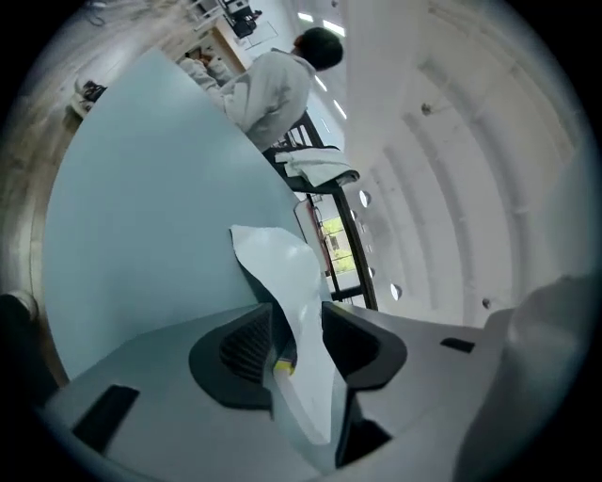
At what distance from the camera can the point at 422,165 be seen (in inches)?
100.19

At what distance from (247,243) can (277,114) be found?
0.506 m

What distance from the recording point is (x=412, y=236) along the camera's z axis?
3.834 metres

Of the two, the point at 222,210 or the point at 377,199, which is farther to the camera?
the point at 377,199

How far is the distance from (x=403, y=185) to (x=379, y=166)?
122.9cm

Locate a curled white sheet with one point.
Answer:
[281, 267]

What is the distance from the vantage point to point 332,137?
4302 mm

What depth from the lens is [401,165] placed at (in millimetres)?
3266

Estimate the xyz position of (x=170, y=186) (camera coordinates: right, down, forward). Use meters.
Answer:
(-0.092, -0.036, 0.077)

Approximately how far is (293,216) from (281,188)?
3.60 inches

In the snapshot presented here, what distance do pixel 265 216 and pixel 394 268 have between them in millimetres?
6668

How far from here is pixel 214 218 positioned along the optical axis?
0.390ft

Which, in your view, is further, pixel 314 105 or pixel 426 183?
pixel 314 105

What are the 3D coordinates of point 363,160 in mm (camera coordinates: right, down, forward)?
(2203, -2668, 4308)

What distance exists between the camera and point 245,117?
332 millimetres

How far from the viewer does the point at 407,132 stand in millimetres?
2474

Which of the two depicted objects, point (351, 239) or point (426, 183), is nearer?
point (351, 239)

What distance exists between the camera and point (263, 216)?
0.229 metres
